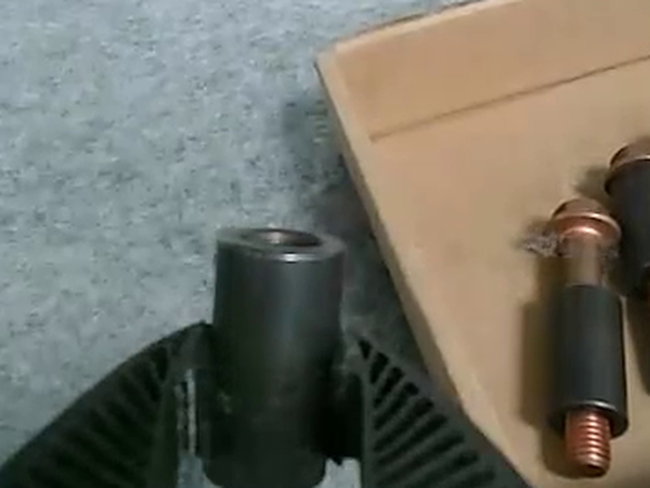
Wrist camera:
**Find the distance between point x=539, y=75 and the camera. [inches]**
10.5 in

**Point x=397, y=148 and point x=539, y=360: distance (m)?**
0.086 m

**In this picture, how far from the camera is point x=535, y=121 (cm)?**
26.1 cm

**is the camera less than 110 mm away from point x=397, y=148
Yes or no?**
no

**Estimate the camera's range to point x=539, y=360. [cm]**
20.8 cm

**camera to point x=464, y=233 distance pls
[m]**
0.236 m

